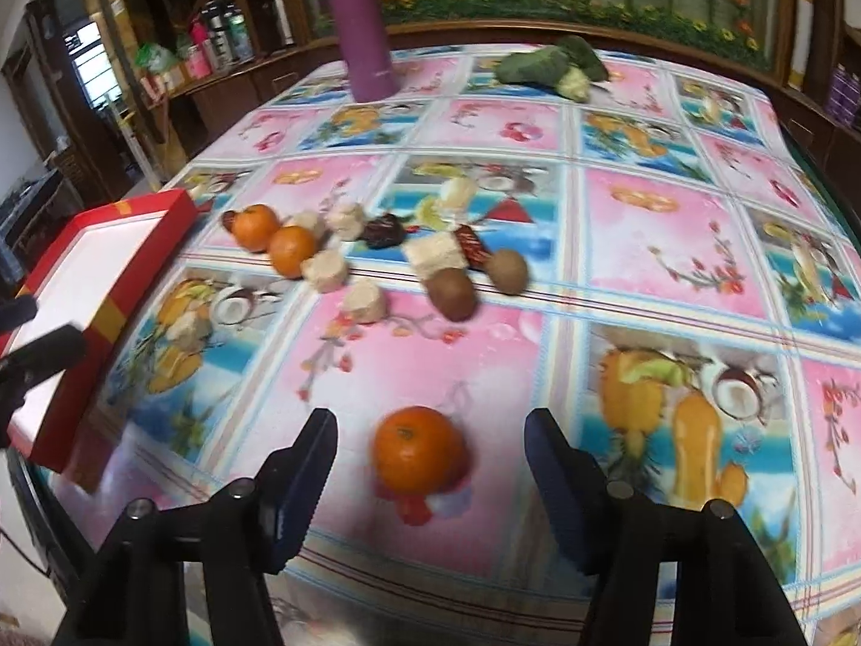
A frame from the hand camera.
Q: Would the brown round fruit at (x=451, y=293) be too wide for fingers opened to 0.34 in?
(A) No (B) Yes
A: B
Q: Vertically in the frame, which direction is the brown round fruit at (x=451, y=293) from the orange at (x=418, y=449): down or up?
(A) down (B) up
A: B
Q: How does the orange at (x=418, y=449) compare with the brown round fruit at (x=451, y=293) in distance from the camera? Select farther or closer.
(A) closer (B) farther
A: A
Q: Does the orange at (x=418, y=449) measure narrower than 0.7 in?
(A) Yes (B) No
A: B
